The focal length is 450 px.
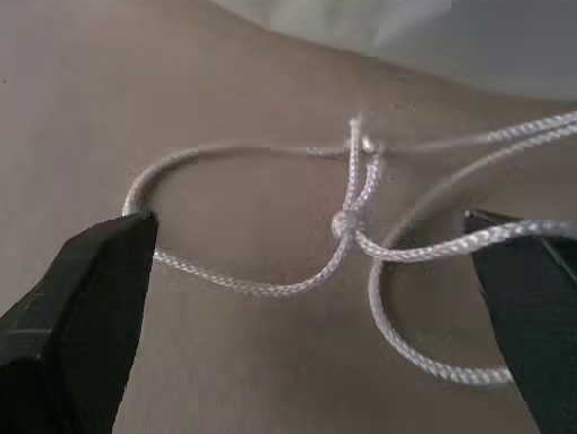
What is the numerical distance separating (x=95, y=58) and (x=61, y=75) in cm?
1.3

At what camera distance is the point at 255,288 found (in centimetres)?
11.2

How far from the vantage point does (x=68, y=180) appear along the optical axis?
0.439ft

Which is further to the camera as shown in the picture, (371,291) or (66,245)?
(371,291)

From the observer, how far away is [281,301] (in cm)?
11.2

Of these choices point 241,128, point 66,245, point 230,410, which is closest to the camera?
point 66,245

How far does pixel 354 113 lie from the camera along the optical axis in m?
0.137

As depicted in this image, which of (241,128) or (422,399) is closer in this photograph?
(422,399)

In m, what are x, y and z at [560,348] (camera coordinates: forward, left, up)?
(0.072, -0.043, -0.021)

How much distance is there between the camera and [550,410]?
7.4 cm

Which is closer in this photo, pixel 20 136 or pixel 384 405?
pixel 384 405

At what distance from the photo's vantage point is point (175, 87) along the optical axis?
0.488 ft

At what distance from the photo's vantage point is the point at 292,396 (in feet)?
0.335

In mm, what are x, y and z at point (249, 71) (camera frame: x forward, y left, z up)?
(149, 13, 49)

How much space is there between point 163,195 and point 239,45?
6.1 centimetres

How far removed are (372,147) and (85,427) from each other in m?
0.096

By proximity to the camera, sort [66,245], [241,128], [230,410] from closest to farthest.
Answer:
1. [66,245]
2. [230,410]
3. [241,128]

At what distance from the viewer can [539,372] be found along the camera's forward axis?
7.8 centimetres

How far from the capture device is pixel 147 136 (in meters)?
0.140

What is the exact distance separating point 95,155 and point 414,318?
0.105m

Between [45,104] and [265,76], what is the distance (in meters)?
0.076

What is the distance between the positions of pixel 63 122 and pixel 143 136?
0.029m

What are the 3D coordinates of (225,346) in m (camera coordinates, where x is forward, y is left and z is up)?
(0.108, 0.015, -0.031)
